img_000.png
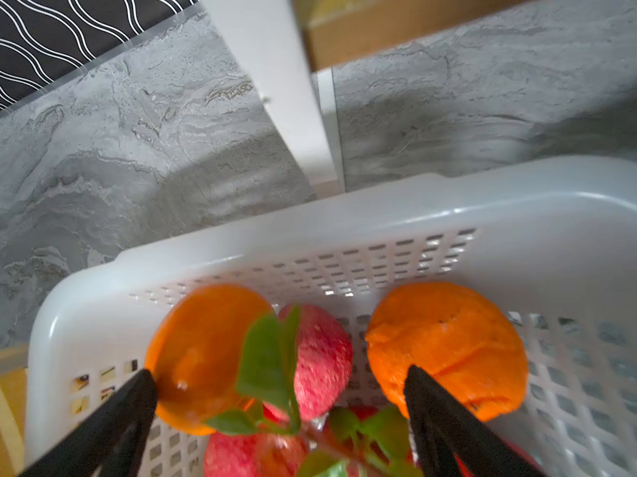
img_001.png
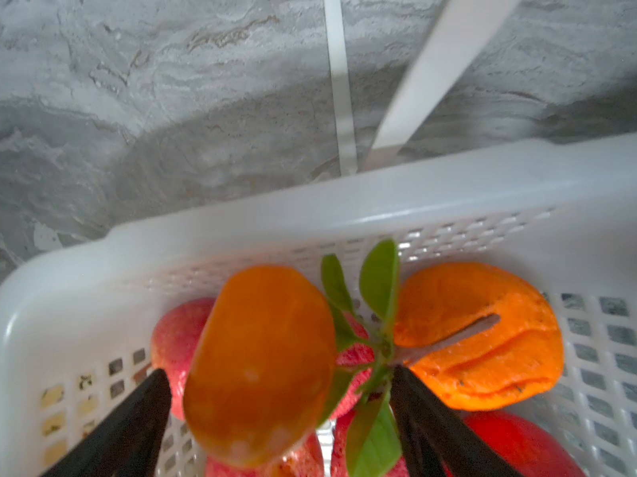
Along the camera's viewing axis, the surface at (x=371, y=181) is 86 mm out.
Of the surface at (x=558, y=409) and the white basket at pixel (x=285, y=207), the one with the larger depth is the surface at (x=558, y=409).
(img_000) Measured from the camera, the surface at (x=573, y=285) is 109 mm away.
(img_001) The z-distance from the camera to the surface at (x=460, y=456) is 68 mm.
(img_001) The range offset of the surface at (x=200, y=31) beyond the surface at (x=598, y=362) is 64 mm.
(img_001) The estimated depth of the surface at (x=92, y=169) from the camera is 197 mm.
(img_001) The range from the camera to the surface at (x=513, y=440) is 139 mm.
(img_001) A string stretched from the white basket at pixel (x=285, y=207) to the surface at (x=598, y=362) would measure 151 mm.
